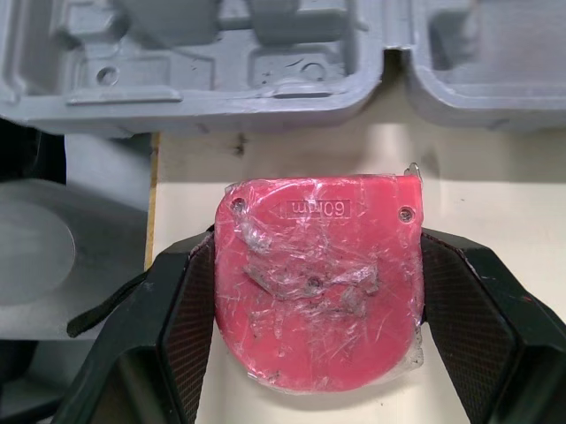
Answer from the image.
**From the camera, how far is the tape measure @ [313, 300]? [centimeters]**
I'd estimate 8.9 cm.

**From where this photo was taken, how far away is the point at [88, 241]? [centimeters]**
21.2 cm from the camera.

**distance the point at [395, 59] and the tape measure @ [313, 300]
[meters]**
Close to 0.081 m.

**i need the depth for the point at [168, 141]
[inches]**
The point at [168, 141] sits about 4.4 in away.

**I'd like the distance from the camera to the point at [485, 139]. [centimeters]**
10.6 cm or so.

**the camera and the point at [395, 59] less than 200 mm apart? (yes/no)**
yes

